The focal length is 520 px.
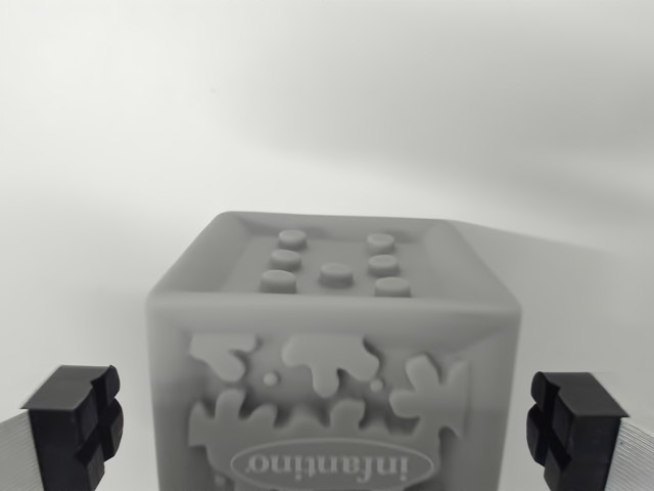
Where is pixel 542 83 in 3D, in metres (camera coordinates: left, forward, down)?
(-0.045, 0.113, -0.035)

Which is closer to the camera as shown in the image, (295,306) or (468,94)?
(295,306)

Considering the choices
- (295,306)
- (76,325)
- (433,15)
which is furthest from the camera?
(76,325)

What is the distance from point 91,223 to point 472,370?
3.66 inches

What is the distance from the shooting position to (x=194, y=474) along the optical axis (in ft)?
0.274

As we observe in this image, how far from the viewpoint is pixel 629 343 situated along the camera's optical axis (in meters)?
0.131

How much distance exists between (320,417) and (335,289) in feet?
0.066

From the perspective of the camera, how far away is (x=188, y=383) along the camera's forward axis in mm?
79

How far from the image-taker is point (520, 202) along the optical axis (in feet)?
0.394

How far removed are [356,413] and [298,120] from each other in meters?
0.065

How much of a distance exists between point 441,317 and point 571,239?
63 millimetres

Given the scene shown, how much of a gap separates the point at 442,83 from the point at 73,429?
9.8 cm

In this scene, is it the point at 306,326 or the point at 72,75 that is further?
the point at 72,75

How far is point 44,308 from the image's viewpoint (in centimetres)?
12.9

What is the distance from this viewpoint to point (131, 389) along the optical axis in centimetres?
13.5

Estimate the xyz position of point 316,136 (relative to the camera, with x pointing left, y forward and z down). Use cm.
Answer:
(0.4, 11.6, -2.5)

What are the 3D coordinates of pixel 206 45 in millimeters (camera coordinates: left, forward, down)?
(27, 111, -43)

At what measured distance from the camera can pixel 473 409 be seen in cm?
8.0

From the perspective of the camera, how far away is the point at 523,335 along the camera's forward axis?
5.11 inches

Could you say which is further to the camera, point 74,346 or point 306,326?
point 74,346

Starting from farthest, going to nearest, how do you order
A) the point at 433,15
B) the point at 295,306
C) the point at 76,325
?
the point at 76,325, the point at 433,15, the point at 295,306

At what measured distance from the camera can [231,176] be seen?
11.9 centimetres

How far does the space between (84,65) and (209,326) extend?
0.235 feet
